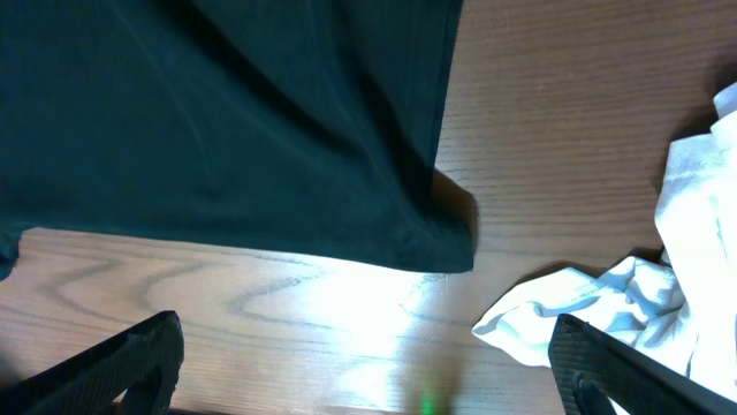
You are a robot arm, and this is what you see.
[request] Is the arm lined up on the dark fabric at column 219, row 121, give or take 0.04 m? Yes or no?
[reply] no
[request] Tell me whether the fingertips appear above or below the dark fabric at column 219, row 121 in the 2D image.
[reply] below
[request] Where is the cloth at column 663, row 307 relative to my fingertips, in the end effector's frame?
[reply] 0.182 m to the right, 0.079 m down, 0.110 m forward
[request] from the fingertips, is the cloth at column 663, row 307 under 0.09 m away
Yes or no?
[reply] no
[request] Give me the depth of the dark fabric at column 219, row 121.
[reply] about 0.243 m
